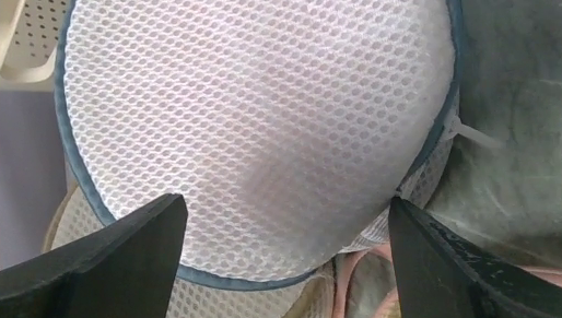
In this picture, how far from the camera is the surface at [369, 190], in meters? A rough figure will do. Roughly 0.15 m.
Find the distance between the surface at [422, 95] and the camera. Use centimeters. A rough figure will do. The camera is 14 cm from the surface at [422, 95].
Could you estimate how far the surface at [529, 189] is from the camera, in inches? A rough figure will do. 8 in from the camera.
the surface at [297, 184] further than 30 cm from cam no
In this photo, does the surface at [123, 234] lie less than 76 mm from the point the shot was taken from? no
